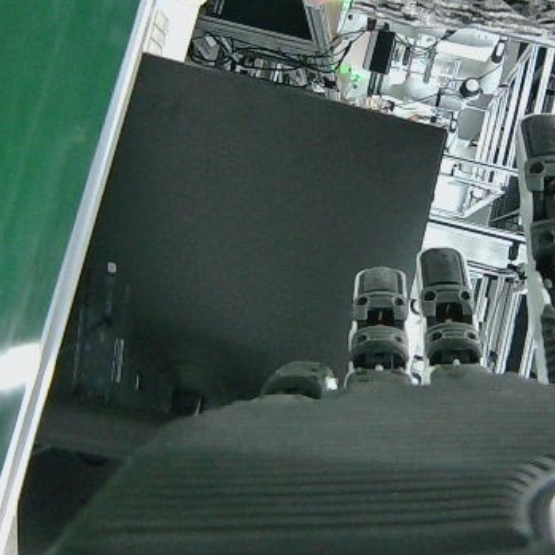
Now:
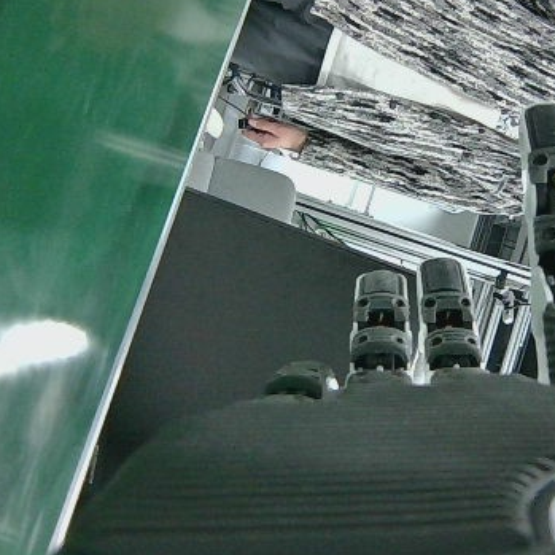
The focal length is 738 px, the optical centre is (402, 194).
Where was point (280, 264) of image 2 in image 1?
[288, 122]
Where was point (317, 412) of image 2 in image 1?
on the gripper
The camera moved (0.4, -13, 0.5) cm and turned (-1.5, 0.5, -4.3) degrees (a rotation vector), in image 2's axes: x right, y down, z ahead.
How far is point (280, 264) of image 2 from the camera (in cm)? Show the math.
Same point in image 1: (288, 122)
Lens distortion: small
Without the rotation = (288, 122) rotated by (1.5, -0.5, 4.3) degrees = (288, 94)
Parallax in y = 94 - 264 = -170 px
Pixels from centre = 94 - 194 = -100 px
Depth = (focal length × move down - pixels from centre × move ahead) / parallax = (738 × (-13) - (-100) × 0.5) / (-170) = (-9594 - (-50)) / (-170) = -9544 / (-170) = 56.1 cm
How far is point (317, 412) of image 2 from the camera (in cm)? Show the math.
Same point in image 1: it moves with the camera, so can't triangulate
Depth by eye ≈ 9.9 cm
